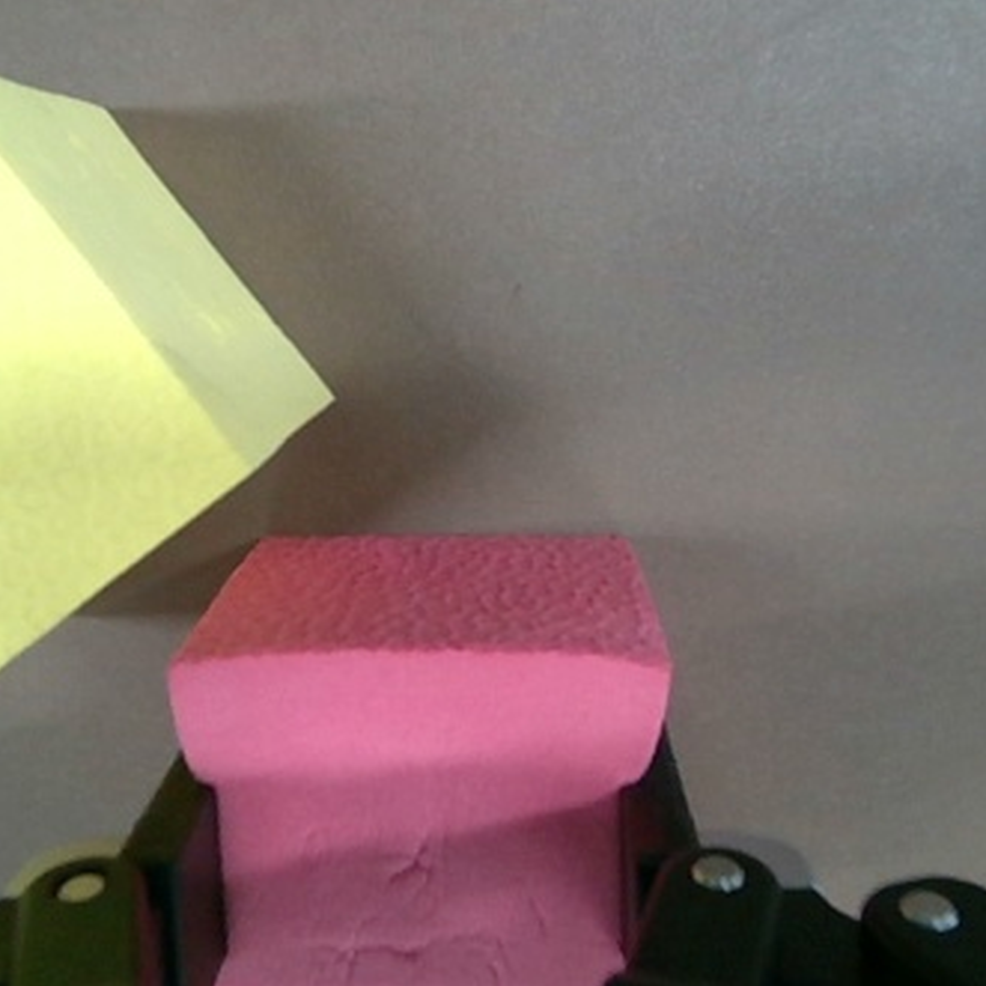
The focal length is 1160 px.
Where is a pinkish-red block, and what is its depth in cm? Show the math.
Position in the image: (421, 719)
Endpoints: (218, 799), (615, 799)
Apparent size = 615 - 218 = 397 px
Physical size: about 4.6 cm
Depth = focal length * physical size / apparent size = 1160 * 4.6 / 397 = 13.4 cm
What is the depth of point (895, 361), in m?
0.19
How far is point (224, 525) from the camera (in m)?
0.19
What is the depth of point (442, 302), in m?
0.19
